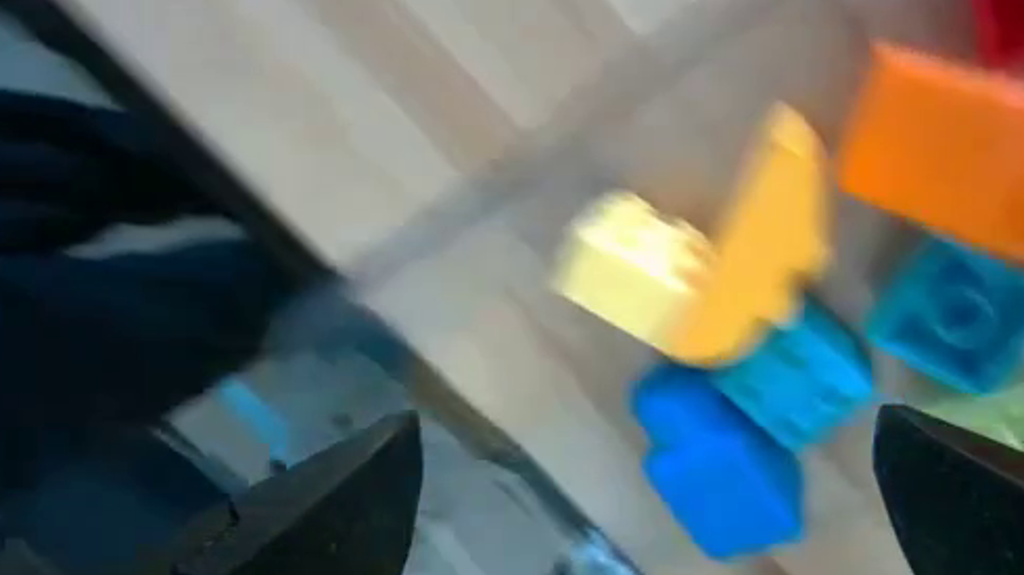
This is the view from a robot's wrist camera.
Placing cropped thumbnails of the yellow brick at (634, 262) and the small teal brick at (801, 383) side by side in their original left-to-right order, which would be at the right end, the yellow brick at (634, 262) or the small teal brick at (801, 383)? the small teal brick
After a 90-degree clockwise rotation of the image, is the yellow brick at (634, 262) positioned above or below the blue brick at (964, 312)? above
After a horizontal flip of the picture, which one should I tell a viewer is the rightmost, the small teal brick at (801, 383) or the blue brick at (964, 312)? the small teal brick
